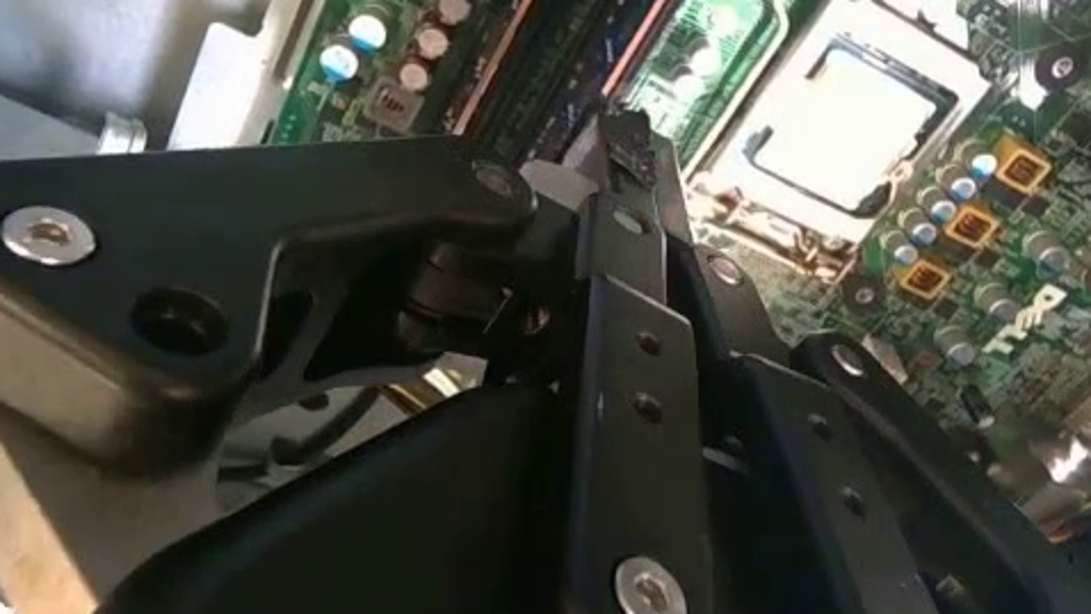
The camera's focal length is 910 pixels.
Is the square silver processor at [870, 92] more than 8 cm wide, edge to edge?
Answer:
no
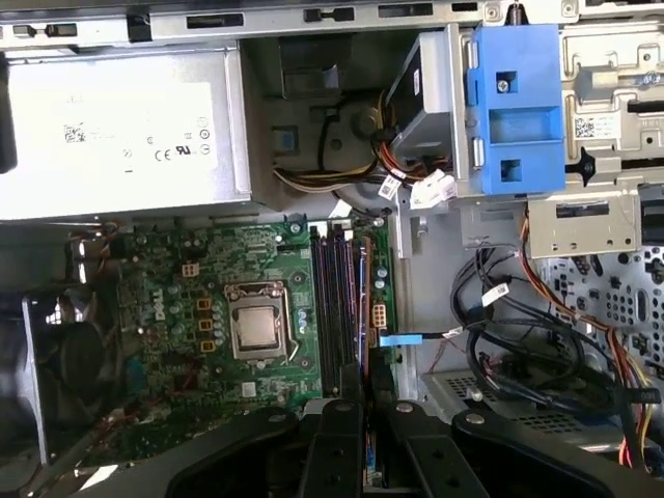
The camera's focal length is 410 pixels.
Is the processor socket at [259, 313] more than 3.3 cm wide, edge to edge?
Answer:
yes
